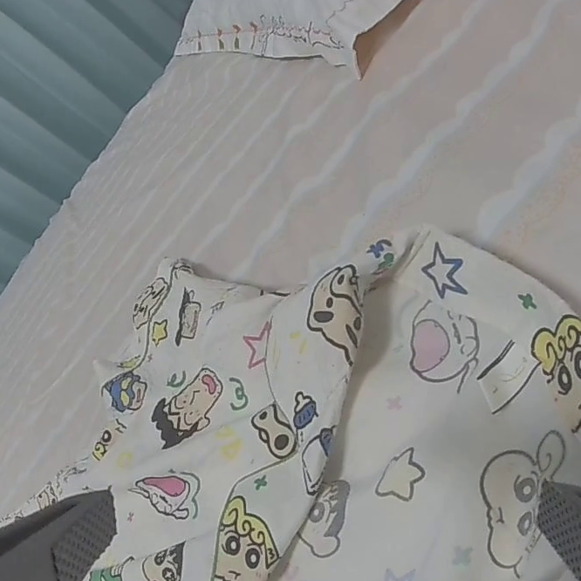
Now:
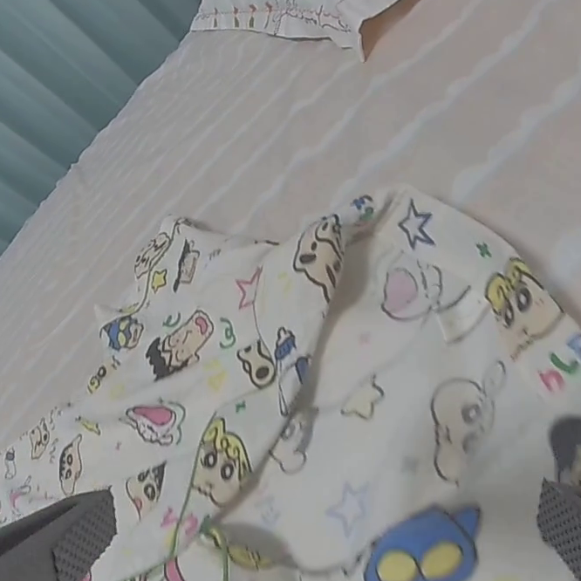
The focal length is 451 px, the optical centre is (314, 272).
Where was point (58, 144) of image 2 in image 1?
[53, 182]
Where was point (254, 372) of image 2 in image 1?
[272, 441]
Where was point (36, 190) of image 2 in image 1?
[31, 231]
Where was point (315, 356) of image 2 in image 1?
[340, 425]
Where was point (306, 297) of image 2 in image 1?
[326, 360]
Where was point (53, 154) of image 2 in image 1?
[49, 193]
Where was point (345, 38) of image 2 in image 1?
[338, 55]
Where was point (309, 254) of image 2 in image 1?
[325, 311]
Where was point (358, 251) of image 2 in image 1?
[379, 300]
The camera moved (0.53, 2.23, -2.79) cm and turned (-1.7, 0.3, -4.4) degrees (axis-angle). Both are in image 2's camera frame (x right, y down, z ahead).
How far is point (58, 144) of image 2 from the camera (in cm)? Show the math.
Same point in image 1: (53, 182)
Lens distortion: too large to triangulate
Estimated depth ~ 137.5 cm
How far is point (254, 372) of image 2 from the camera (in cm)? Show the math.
Same point in image 1: (272, 441)
Lens distortion: too large to triangulate
Estimated depth ~ 25.1 cm
